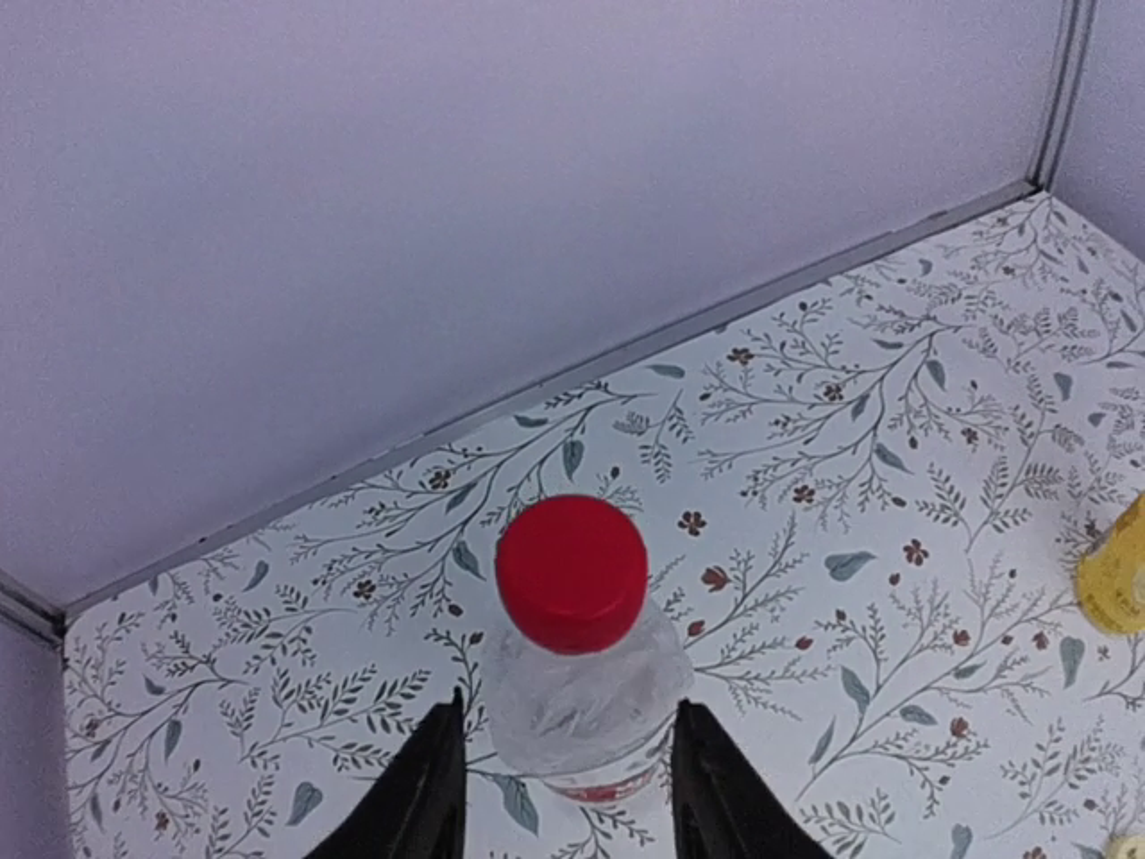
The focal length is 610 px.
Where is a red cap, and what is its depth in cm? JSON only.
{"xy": [569, 555], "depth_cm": 11.6}
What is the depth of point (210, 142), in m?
0.259
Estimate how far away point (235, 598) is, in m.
0.383
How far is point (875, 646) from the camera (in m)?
0.295
